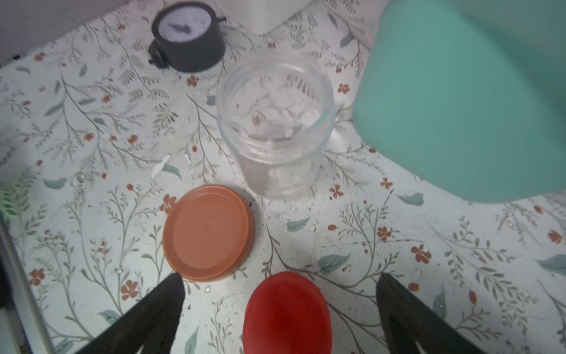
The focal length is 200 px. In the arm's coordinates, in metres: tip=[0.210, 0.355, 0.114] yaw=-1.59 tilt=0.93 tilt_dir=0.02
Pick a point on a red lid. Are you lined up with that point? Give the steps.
Red lid: at (288, 319)
Spot straight below the gripper: (286, 283)
Gap right in the picture: about 0.001 m
Gap up in the picture: about -0.021 m
Picture right, in the arm's axes = (cos(yaw), sin(yaw)) = (cos(-1.59), sin(-1.59)) = (-0.019, -1.000)
Picture up, in the arm's axes = (-sin(yaw), cos(yaw)) = (1.000, -0.019)
Move = gap right * picture right + gap up * picture up = 0.001 * (-0.019, -1.000) + (-0.021) * (1.000, -0.019) = (-0.021, -0.001) m
Goal = tip + move = (0.210, 0.355) + (-0.021, -0.001) = (0.189, 0.354) m
Distance to move = sqrt((-0.021)^2 + (-0.001)^2) = 0.021 m
Lined up (within 0.02 m)? 0.021 >= 0.02, so no
